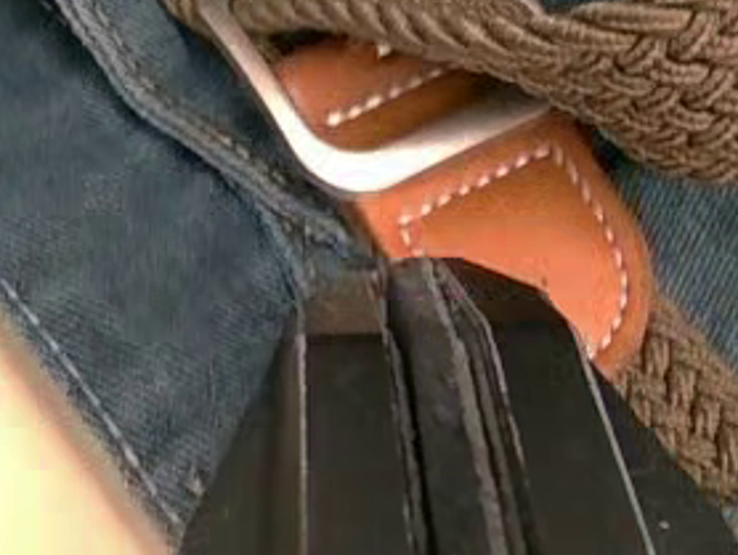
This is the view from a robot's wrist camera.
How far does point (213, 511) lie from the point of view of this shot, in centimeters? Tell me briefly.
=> Point (213, 511) lies at roughly 6.7 cm from the camera.
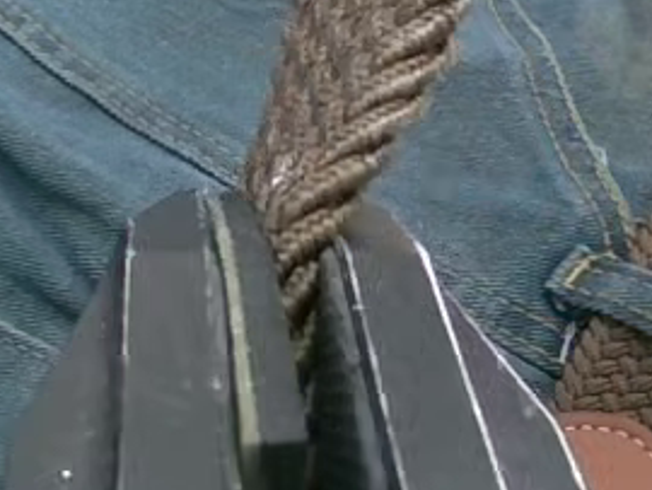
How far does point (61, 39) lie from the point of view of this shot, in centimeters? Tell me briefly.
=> Point (61, 39) lies at roughly 25.8 cm from the camera.
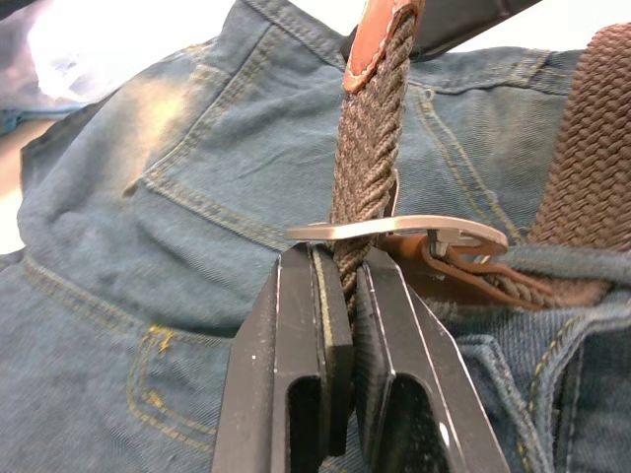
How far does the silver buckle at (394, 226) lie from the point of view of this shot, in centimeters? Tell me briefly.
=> The silver buckle at (394, 226) lies at roughly 7.4 cm from the camera.
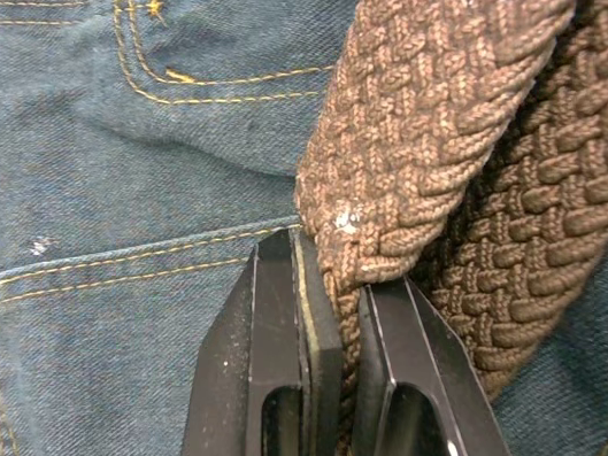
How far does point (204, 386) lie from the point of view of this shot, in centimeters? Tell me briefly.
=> Point (204, 386) lies at roughly 6.0 cm from the camera.
